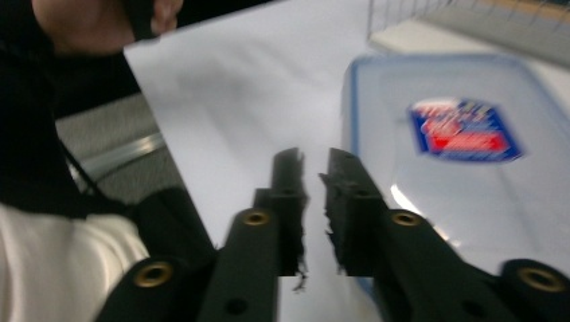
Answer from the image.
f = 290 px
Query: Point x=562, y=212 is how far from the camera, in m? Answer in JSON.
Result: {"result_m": 0.193}
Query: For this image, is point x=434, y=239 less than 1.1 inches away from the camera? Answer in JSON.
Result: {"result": false}
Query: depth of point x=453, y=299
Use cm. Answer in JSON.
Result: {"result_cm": 4.7}
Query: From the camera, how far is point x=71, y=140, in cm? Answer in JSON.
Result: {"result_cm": 129.3}
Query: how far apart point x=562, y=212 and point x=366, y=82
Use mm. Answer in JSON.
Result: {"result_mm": 156}
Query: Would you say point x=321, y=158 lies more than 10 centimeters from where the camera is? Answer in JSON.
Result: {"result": true}
